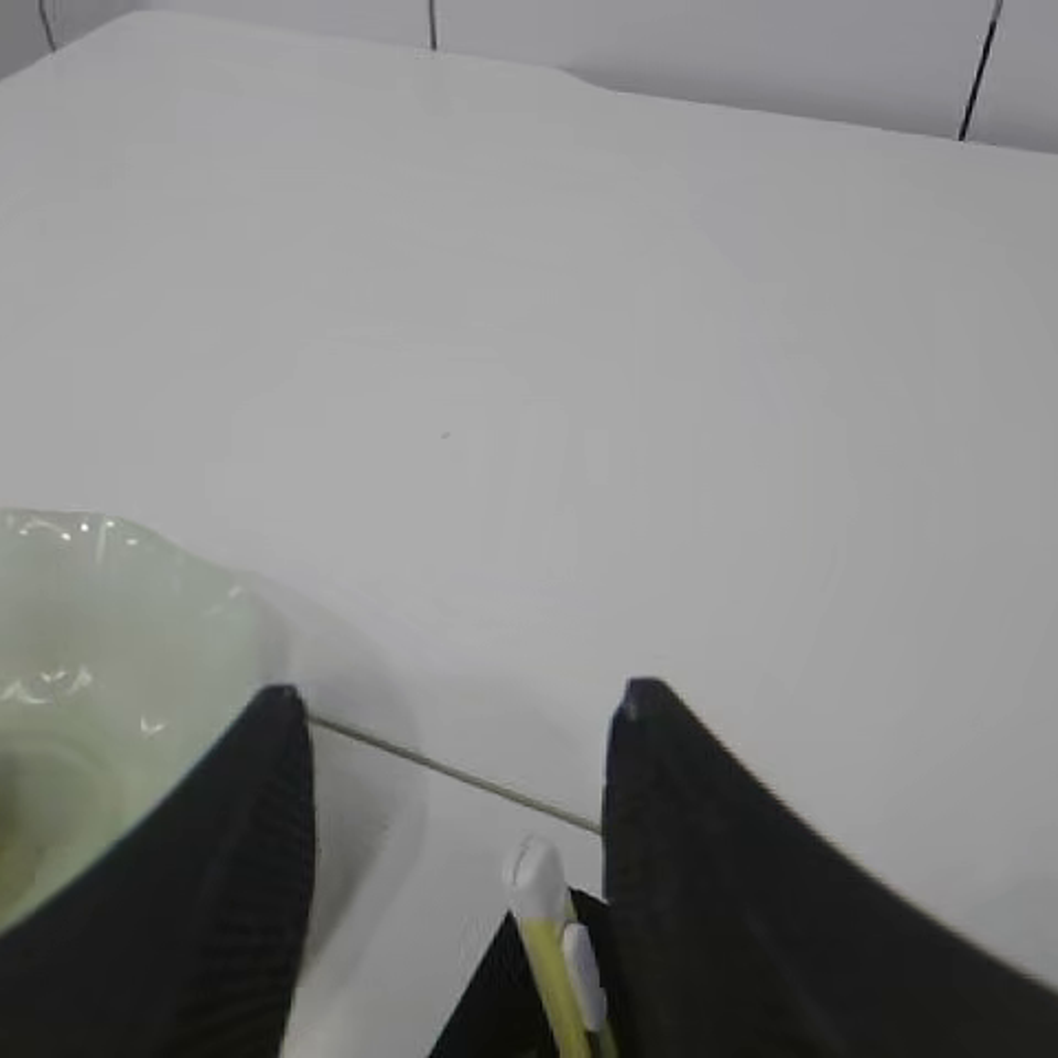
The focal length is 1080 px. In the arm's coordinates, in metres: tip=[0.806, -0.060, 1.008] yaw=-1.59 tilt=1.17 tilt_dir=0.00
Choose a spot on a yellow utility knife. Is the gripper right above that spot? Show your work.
Yellow utility knife: at (545, 951)
Going straight down, the gripper lands: below the picture
Offset right in the picture ~ 0.016 m
Offset up in the picture ~ 0.019 m
Picture right, in the arm's axes = (cos(yaw), sin(yaw)) = (cos(-1.59), sin(-1.59)) = (-0.019, -1.000)
Picture up, in the arm's axes = (-sin(yaw), cos(yaw)) = (1.000, -0.019)
Move = offset right * picture right + offset up * picture up = 0.016 * (-0.019, -1.000) + 0.019 * (1.000, -0.019) = (0.019, -0.016) m
New position = tip + move = (0.806, -0.060) + (0.019, -0.016) = (0.825, -0.076) m
Length of the move = sqrt(0.019**2 + (-0.016)**2) = 0.025 m
Lined up (within 0.02 m)? 0.025 >= 0.02, so no
